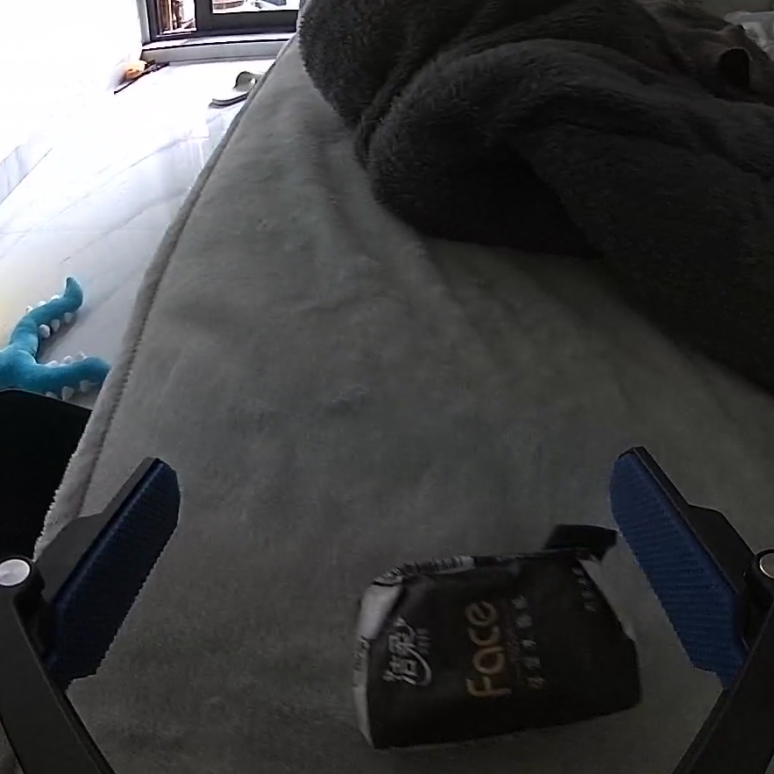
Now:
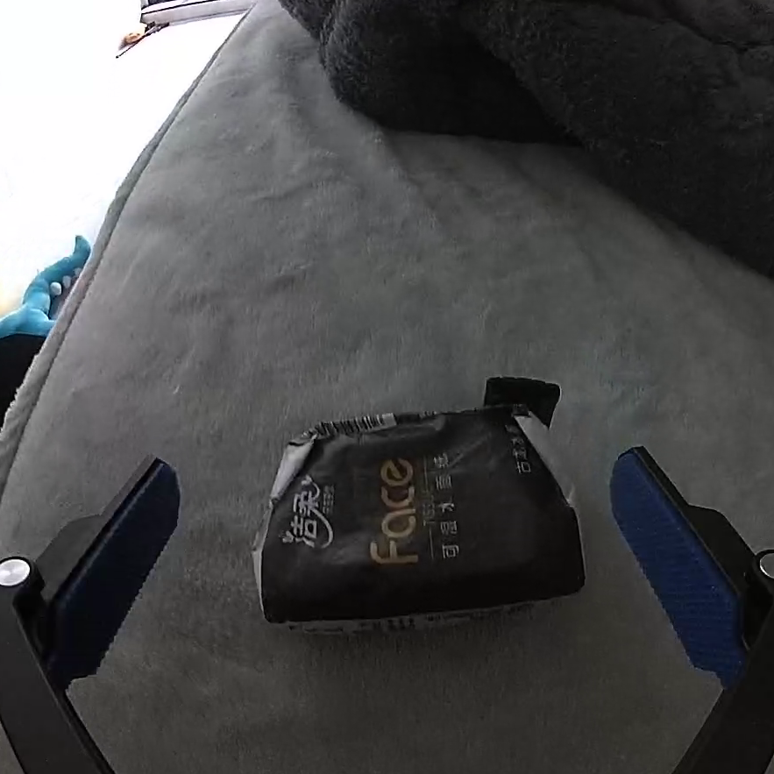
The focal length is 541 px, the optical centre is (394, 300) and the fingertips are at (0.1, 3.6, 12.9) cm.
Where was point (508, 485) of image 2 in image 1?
[579, 622]
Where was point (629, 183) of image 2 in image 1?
[655, 308]
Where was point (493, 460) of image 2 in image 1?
[566, 601]
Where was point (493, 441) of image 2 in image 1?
[564, 583]
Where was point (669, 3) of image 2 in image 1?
[707, 133]
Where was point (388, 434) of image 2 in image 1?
[469, 577]
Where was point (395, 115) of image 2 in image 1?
[433, 222]
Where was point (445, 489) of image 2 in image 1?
[525, 628]
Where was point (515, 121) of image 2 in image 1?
[548, 236]
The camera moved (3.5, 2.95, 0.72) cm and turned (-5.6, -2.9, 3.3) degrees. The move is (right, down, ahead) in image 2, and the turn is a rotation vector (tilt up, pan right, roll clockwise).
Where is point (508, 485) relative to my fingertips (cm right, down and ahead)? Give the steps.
In image 1: (579, 622)
Lens distortion: too large to triangulate
Estimated depth ~ 11.6 cm
Right of the camera ~ 2.6 cm
Down from the camera ~ 4.2 cm
Offset = (right, down, depth) - fingertips = (2.6, 4.2, 11.6) - (0.1, 3.6, 12.9) = (2.5, 0.6, -1.3) cm
Would closing now pinch that exact spot? maybe
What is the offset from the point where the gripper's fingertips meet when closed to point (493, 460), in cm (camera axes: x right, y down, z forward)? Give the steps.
In image 1: (566, 601)
Lens distortion: too large to triangulate
Estimated depth ~ 12.1 cm
Right of the camera = (x - centre x) * depth / focal length = (493 - 394) * 12.1 / 541 = 2.2 cm
Down from the camera = (y - centre y) * depth / focal length = (460 - 300) * 12.1 / 541 = 3.6 cm
Offset = (right, down, depth) - fingertips = (2.2, 3.6, 12.1) - (0.1, 3.6, 12.9) = (2.1, 0.0, -0.8) cm
Would closing now pinch that exact spot? maybe
